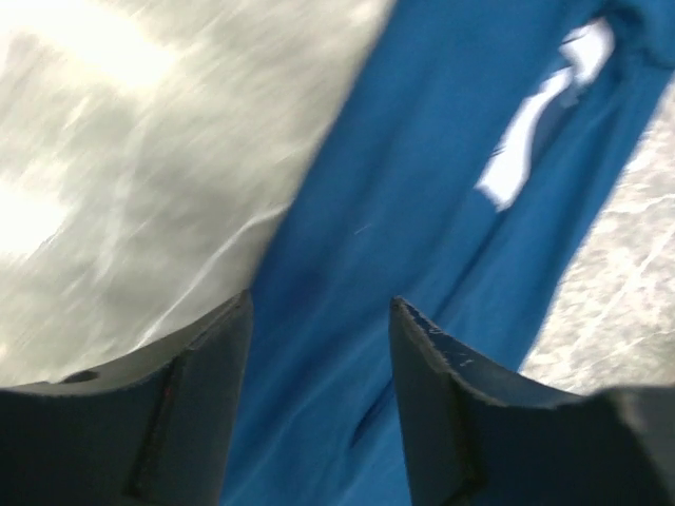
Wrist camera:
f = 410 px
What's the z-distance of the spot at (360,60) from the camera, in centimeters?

19.7

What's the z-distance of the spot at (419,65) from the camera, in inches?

8.3

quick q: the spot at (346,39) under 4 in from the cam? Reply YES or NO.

NO.

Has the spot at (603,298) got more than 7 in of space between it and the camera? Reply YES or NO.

YES.

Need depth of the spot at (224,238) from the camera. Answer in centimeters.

19.3

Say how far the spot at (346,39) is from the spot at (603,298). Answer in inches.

12.3

